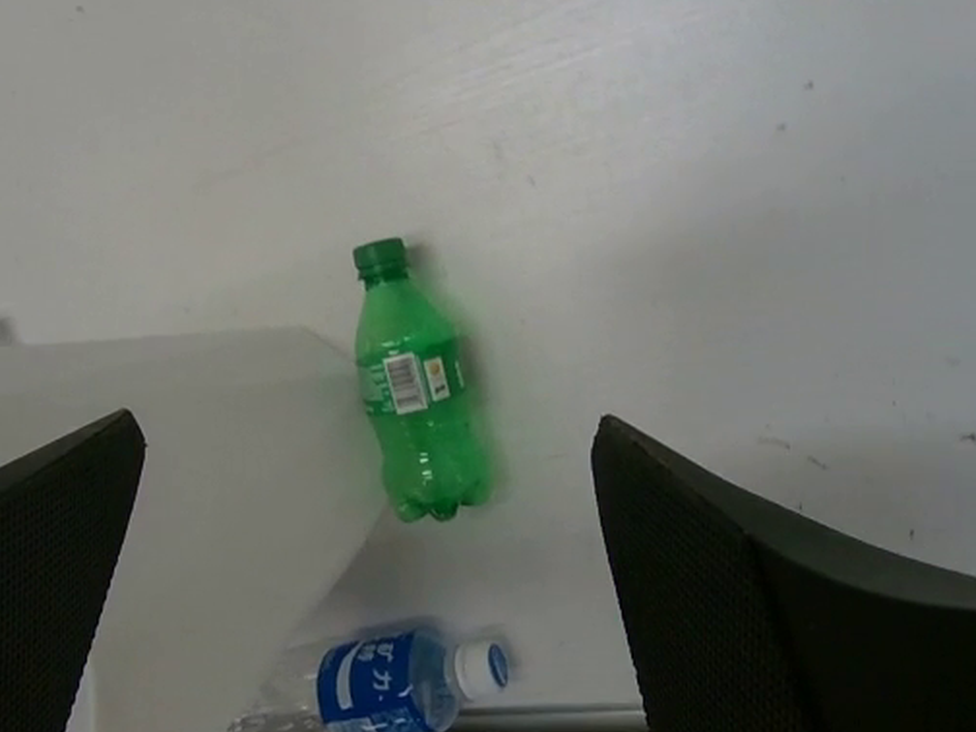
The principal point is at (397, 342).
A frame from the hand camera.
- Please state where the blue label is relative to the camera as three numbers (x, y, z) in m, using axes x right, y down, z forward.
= [-0.017, 0.219, 0.450]
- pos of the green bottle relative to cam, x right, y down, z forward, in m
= [0.011, 0.030, 0.409]
